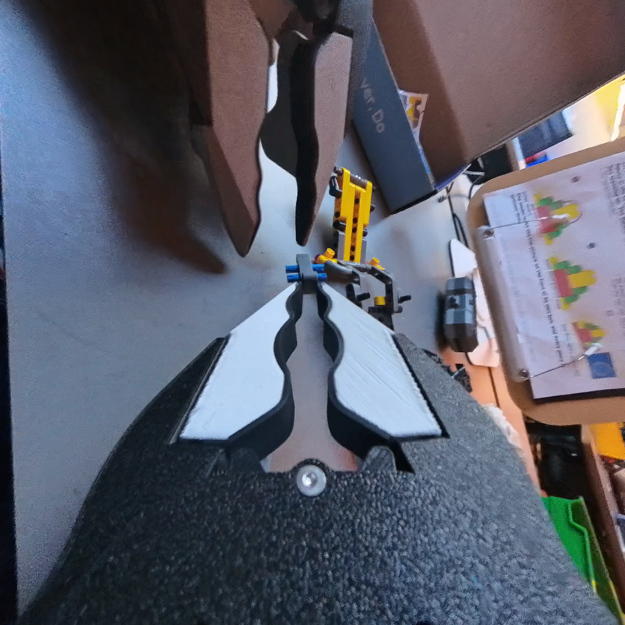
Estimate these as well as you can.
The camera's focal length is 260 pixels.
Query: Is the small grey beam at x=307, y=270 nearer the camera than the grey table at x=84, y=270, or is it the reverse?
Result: The grey table.
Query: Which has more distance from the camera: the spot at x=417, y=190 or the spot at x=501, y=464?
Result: The spot at x=417, y=190.
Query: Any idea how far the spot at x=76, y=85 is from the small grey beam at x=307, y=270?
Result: 13.8 cm.
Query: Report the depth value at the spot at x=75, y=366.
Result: 10.4 cm.
